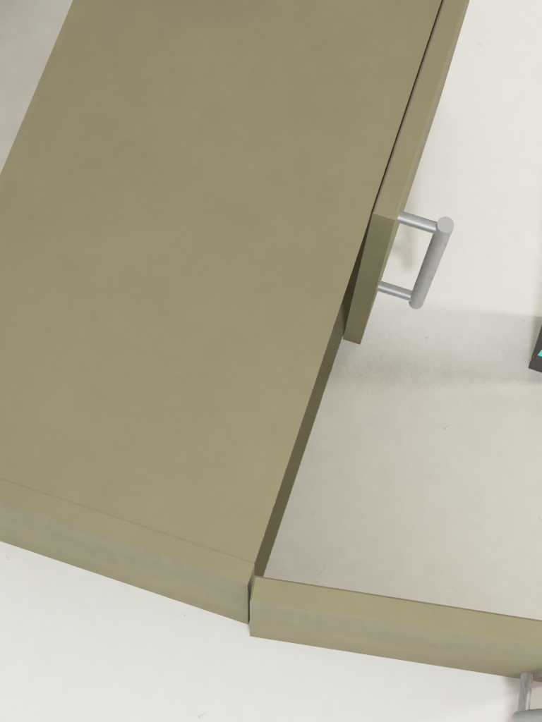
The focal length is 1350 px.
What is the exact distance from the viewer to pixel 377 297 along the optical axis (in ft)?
3.456

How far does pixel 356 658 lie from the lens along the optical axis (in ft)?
3.210

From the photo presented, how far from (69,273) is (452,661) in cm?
37.6

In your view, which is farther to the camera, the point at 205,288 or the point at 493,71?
the point at 493,71

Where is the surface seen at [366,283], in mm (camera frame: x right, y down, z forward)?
(64, -52, 906)

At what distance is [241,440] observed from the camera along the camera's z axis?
0.752 meters

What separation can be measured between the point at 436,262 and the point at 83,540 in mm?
299

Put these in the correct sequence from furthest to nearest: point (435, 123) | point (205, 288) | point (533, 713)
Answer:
point (435, 123) → point (533, 713) → point (205, 288)

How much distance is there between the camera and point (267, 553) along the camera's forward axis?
38.83 inches

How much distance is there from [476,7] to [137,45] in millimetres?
410

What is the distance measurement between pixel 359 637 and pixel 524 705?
144 millimetres

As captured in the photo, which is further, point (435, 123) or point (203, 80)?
point (435, 123)

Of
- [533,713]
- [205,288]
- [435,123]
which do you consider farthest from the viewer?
[435,123]

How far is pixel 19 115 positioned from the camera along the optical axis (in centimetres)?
109.1

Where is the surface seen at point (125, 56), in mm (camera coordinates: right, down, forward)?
(-88, -184, 815)

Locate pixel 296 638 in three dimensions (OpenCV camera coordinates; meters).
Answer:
(0.018, 0.191, 0.930)

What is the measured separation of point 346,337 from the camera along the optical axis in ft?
3.390

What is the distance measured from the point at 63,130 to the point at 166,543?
254mm

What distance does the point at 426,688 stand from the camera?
3.194 feet

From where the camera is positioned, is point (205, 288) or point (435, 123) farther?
point (435, 123)

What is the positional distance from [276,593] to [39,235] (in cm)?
24.7

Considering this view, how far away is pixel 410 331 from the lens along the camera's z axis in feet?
3.432

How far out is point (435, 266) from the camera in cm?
90.7
